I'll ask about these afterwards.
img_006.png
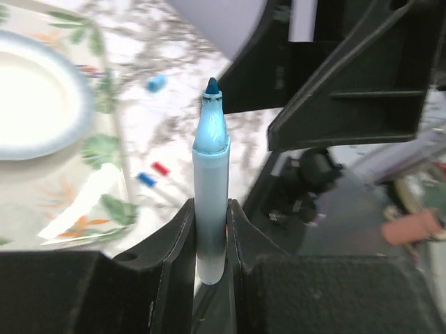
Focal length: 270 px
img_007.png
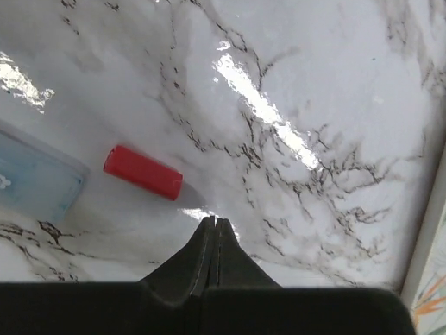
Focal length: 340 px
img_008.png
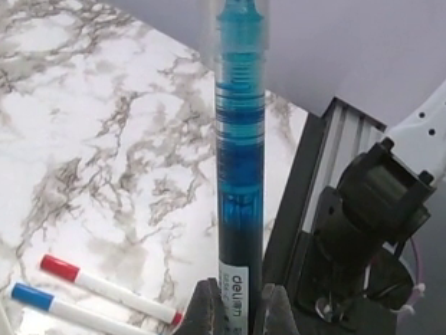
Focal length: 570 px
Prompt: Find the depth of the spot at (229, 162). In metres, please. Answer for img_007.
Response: 0.153

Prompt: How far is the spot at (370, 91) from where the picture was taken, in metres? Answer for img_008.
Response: 0.821

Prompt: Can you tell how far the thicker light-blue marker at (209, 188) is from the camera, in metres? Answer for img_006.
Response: 0.114

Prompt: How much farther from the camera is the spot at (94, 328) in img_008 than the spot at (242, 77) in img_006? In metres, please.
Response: 0.240

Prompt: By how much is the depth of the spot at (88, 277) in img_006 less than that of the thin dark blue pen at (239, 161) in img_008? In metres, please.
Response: 0.076

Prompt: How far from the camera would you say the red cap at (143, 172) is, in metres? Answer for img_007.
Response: 0.134

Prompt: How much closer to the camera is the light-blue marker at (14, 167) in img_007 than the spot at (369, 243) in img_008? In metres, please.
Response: 0.437

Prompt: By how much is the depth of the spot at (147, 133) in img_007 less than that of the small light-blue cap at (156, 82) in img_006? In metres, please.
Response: 0.400

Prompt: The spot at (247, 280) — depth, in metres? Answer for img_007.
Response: 0.079

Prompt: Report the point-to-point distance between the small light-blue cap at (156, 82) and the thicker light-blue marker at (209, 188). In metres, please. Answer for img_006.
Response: 0.478

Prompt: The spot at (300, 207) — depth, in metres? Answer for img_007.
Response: 0.175

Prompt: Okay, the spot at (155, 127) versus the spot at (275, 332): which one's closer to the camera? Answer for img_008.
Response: spot at (275, 332)

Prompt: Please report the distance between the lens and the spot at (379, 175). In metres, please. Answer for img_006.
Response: 0.813

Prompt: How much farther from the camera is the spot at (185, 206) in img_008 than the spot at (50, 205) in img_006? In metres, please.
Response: 0.226

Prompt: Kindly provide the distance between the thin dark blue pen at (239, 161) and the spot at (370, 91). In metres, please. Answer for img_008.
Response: 0.751

